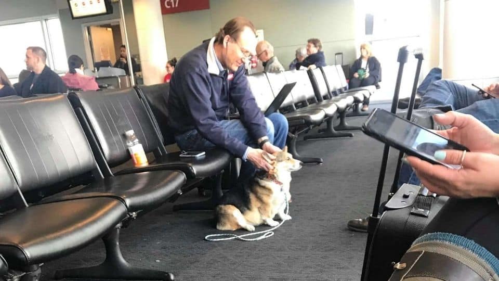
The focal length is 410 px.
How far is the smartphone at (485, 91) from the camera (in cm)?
235.9
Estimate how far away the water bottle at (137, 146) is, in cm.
261.1
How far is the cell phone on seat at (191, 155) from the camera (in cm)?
265.2
